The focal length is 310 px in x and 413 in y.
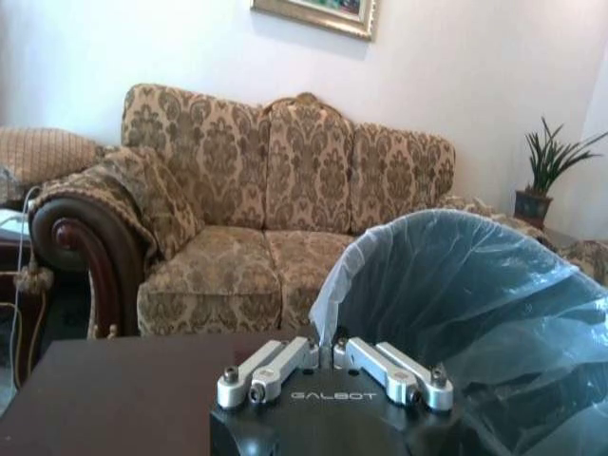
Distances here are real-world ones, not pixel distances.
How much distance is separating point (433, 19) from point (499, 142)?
0.975m

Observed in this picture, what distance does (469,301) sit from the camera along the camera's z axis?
0.970 ft

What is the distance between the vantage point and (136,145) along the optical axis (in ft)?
5.071

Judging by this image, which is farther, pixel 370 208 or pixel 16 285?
pixel 370 208

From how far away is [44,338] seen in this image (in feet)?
3.880

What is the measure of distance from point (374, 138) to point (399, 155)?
0.601 ft

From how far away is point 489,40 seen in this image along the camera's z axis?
2.328 meters

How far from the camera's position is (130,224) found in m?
1.132

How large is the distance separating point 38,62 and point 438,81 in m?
2.500

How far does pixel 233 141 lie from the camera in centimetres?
168.8

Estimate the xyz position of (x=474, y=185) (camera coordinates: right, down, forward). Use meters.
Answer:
(1.397, -0.274, 2.562)

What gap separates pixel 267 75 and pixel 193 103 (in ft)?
1.774

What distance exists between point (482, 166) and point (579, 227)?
114.1cm

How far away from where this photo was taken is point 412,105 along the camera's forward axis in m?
2.274

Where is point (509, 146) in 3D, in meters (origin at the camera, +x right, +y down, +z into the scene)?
(1.705, -0.522, 2.579)

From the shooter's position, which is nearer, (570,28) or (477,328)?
(477,328)

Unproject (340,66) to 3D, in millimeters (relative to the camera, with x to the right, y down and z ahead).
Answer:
(226, -824, 2084)

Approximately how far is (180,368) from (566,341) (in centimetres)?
69.8

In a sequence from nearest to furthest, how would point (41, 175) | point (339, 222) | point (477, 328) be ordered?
1. point (477, 328)
2. point (41, 175)
3. point (339, 222)

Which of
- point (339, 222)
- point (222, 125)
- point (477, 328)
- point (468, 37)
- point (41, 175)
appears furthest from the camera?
point (468, 37)

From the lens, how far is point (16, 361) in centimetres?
115.2

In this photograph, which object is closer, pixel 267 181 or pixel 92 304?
pixel 92 304

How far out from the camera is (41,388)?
59.8cm
